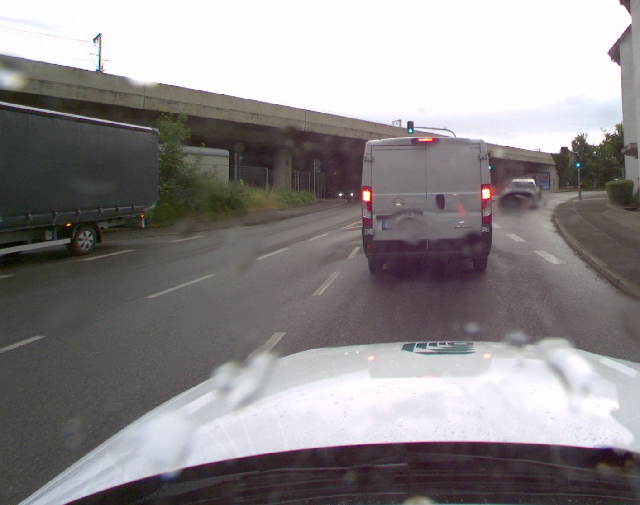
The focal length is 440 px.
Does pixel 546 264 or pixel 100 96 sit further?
pixel 100 96

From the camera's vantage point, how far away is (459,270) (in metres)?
6.58

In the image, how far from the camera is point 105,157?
12.3 m

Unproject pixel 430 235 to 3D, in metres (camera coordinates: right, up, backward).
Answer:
(1.72, 0.24, -6.66)

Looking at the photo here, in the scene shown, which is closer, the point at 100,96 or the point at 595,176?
the point at 100,96

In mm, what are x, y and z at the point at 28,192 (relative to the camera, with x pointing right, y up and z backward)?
(-5656, 1343, -10616)

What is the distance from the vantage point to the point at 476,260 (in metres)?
6.72

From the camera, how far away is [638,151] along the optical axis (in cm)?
1247

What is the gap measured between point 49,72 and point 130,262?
69.6 feet

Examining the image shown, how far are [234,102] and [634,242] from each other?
28.9 m

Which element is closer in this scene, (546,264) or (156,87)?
(546,264)

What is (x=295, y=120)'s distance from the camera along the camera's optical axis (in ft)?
114

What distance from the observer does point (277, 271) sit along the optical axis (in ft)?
27.4

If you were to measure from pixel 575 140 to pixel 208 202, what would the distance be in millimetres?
70349

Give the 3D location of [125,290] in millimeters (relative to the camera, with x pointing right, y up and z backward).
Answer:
(-2714, -456, -7621)

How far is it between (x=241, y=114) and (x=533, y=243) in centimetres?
2662

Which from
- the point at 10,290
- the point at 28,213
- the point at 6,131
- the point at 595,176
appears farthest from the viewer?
the point at 595,176

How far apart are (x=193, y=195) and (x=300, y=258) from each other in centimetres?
1196

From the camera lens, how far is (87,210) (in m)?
12.1

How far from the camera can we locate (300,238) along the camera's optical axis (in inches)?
507

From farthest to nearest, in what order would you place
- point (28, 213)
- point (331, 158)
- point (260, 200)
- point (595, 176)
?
1. point (595, 176)
2. point (331, 158)
3. point (260, 200)
4. point (28, 213)

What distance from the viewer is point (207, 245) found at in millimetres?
12841

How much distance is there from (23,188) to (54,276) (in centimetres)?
240
